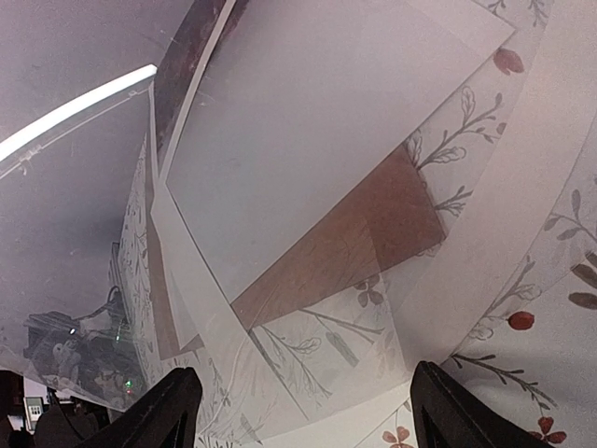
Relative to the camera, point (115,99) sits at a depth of 415 millimetres.
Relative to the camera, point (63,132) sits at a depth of 389 millimetres.
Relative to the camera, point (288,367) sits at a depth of 144 millimetres.
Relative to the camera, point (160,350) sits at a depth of 288 millimetres.
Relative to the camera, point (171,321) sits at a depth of 265 millimetres.
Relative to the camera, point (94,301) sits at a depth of 577 millimetres.
